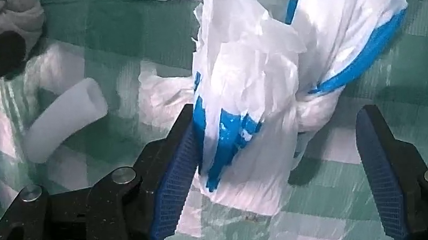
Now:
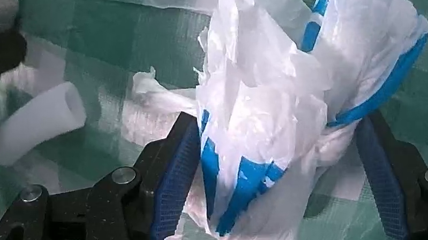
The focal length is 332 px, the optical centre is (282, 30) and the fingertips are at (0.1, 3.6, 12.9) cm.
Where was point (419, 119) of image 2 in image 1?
[409, 81]
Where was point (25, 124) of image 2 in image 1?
[53, 121]
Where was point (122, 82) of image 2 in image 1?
[136, 71]
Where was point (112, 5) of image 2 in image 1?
[122, 3]
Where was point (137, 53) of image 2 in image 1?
[147, 43]
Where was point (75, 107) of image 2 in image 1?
[96, 100]
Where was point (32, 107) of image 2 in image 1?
[58, 104]
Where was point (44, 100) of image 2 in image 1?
[69, 96]
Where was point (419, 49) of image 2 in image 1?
[395, 23]
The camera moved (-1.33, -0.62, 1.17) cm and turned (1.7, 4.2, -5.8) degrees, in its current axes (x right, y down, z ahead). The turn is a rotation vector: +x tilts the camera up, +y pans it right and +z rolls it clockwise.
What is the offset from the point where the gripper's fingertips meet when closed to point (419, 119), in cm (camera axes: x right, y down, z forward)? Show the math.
Match in image 1: (409, 81)
Lens distortion: too large to triangulate
Depth ≈ 12.3 cm
Right of the camera ≈ 5.6 cm
Down from the camera ≈ 3.6 cm
Offset = (right, down, depth) - fingertips = (5.6, 3.6, 12.3) - (0.1, 3.6, 12.9) = (5.5, 0.0, -0.6) cm
Is that point where the fingertips would close? no
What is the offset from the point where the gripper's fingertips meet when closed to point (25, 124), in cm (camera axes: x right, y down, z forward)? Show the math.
Match in image 1: (53, 121)
Lens distortion: too large to triangulate
Depth ≈ 11.5 cm
Right of the camera ≈ -11.9 cm
Down from the camera ≈ 4.4 cm
Offset = (right, down, depth) - fingertips = (-11.9, 4.4, 11.5) - (0.1, 3.6, 12.9) = (-12.0, 0.8, -1.4) cm
Is that point where the fingertips would close? no
